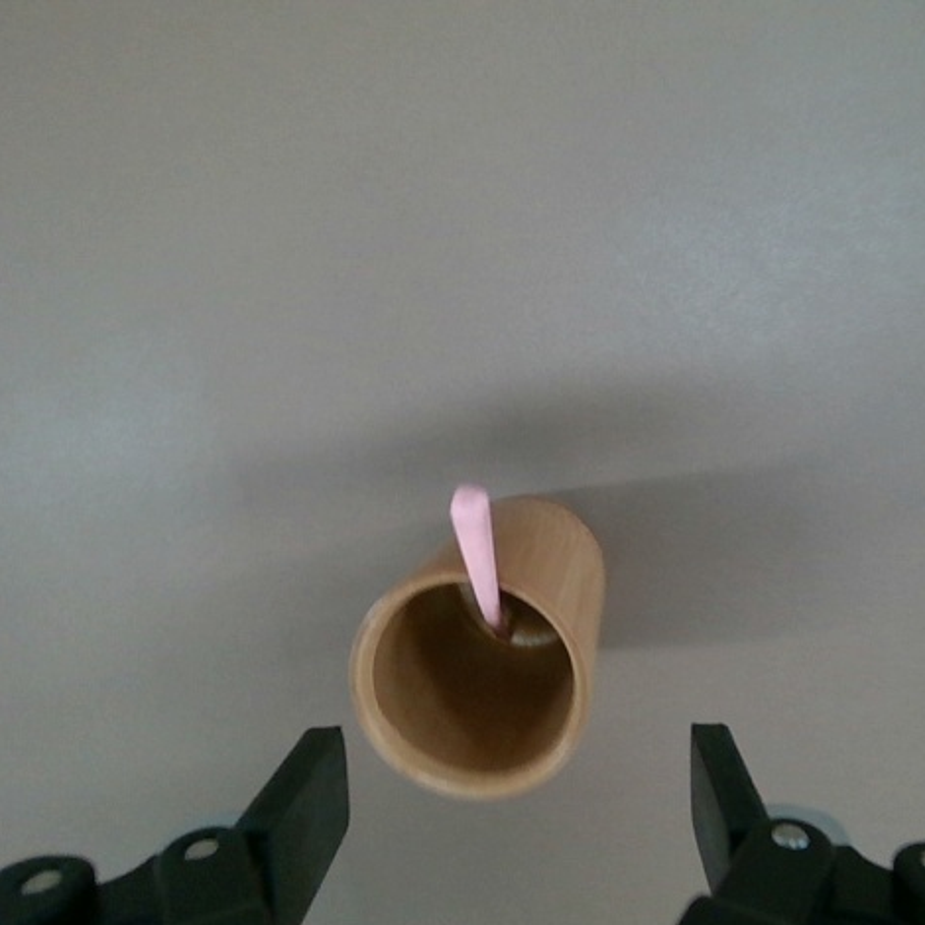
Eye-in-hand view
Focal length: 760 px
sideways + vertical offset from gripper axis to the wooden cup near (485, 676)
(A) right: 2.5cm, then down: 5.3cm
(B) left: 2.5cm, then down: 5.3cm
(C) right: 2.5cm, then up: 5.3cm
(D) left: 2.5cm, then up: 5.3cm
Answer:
B
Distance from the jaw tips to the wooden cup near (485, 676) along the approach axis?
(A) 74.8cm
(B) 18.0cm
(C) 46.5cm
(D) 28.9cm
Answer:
B
